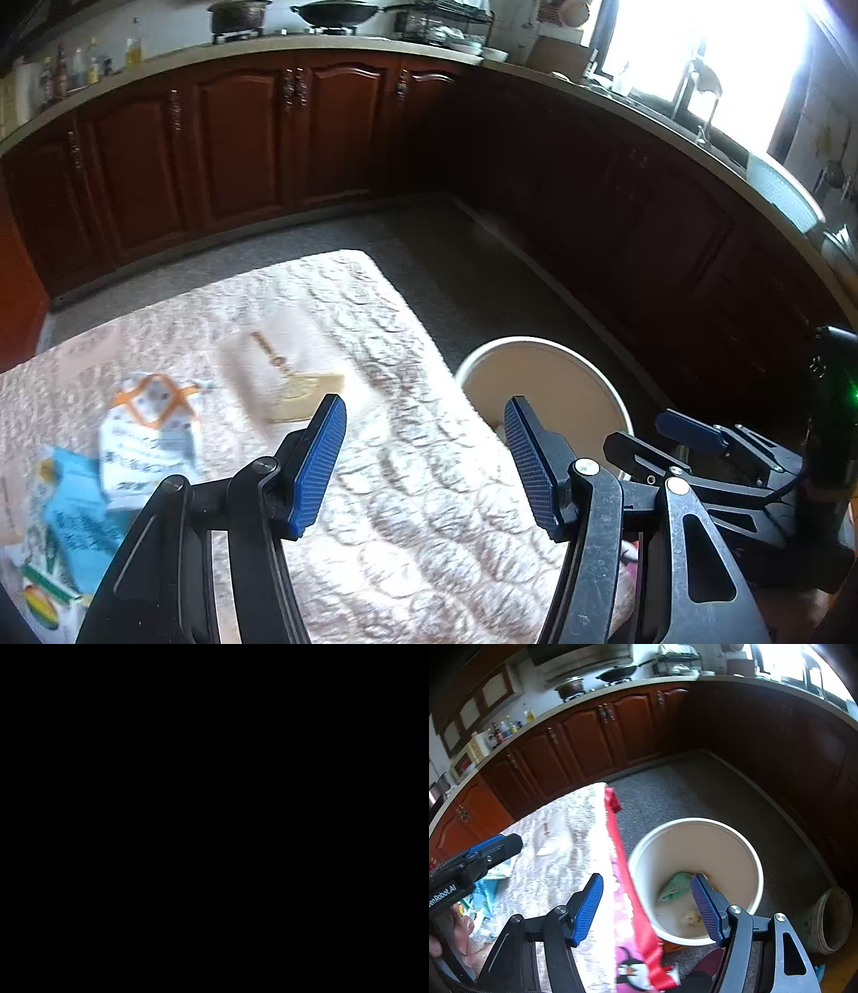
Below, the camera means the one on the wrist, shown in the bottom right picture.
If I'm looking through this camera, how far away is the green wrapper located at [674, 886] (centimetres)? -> 49.4 centimetres, roughly.
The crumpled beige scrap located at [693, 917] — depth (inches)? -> Depth: 17.6 inches.
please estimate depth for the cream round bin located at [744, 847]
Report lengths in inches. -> It's about 12.1 inches away.
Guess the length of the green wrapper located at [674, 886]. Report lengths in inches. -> That's around 5.1 inches.
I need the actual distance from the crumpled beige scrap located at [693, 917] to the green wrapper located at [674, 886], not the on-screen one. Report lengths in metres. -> Looks like 0.117 metres.
